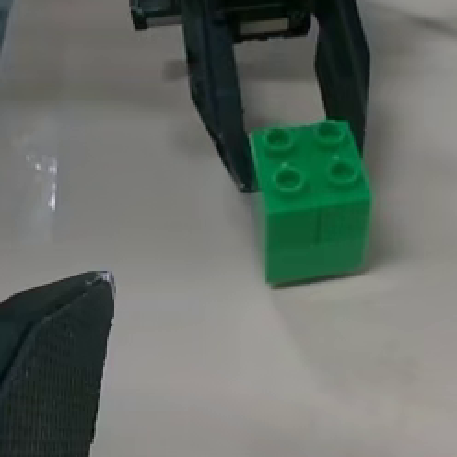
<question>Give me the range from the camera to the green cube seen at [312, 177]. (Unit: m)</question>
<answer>0.205 m</answer>
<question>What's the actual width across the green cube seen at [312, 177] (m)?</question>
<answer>0.030 m</answer>
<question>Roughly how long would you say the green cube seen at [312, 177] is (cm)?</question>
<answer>4.5 cm</answer>
